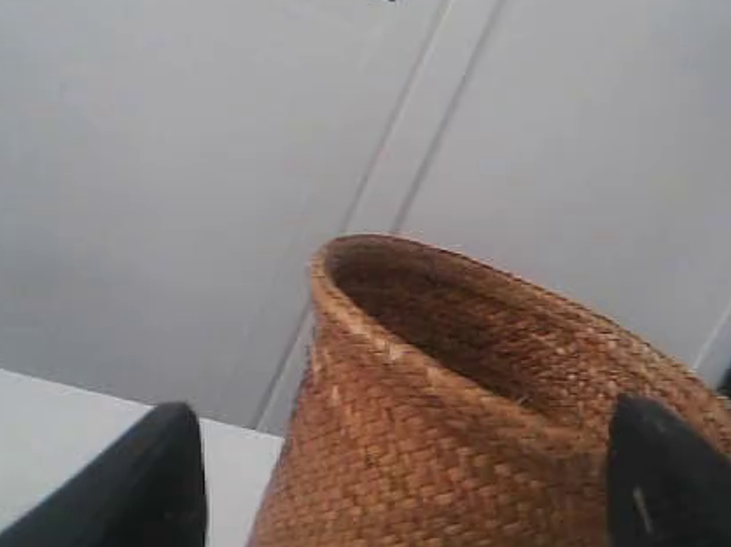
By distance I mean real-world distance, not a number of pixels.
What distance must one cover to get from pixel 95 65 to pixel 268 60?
0.176m

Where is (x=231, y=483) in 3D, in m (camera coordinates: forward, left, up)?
(0.650, 0.099, -0.155)

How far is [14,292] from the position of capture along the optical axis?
0.976 m

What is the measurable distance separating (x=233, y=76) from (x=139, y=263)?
240mm

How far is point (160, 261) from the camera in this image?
3.235 ft

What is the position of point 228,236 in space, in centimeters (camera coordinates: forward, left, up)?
(98.6, 15.7, 4.2)

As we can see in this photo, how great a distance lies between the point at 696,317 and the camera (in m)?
1.165

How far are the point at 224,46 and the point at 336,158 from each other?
0.172 m

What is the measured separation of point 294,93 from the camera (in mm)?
931

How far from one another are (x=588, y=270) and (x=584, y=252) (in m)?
0.027

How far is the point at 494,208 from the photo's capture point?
102.7cm

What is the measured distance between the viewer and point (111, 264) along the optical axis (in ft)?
3.215

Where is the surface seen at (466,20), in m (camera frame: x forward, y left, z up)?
(0.926, -0.110, 0.277)

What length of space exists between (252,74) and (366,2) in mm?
143

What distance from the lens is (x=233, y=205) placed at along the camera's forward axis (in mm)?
972

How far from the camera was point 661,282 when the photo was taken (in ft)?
3.707

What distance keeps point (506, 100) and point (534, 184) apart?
0.370ft

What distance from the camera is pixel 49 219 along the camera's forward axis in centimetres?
95.0
